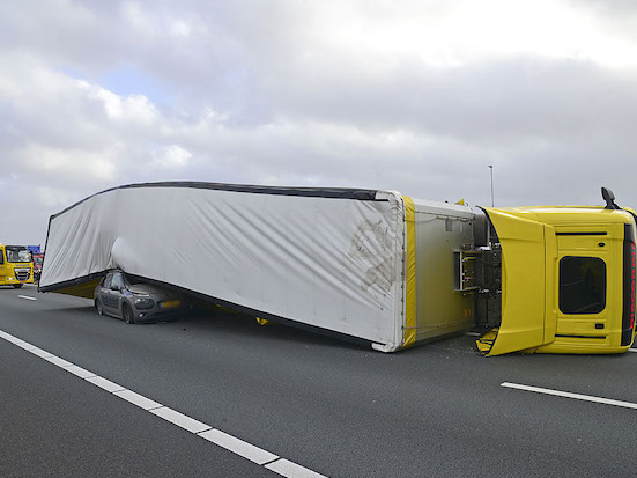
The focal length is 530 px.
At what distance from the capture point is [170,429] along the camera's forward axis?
16.0 ft

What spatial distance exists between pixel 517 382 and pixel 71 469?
4973mm

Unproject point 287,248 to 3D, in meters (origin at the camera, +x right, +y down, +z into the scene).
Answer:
(-0.56, 0.17, 9.58)

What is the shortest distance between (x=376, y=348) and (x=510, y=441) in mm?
4097

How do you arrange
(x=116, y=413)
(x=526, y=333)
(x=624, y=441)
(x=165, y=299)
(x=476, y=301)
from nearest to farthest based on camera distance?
(x=624, y=441) → (x=116, y=413) → (x=526, y=333) → (x=476, y=301) → (x=165, y=299)

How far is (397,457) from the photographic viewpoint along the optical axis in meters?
4.16

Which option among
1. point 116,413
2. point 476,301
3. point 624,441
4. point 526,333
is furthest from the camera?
point 476,301

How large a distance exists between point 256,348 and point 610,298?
5603 millimetres

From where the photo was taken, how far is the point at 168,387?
652 centimetres

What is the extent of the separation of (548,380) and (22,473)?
5701 millimetres

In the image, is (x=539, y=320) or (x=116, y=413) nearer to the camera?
(x=116, y=413)

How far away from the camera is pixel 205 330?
37.6 ft

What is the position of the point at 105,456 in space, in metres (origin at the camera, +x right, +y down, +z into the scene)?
(-1.72, 1.75, 4.26)

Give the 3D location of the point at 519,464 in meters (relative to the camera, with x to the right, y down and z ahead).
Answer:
(1.51, 1.69, 3.99)

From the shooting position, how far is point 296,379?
688cm

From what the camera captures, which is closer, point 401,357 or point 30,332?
point 401,357

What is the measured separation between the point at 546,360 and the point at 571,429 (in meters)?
3.09

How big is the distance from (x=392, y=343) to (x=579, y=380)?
272 cm

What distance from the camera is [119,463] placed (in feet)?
13.5

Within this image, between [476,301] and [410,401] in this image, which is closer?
[410,401]

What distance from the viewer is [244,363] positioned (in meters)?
7.89

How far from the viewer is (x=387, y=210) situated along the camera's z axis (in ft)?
27.5

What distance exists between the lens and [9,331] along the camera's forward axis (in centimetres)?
1181
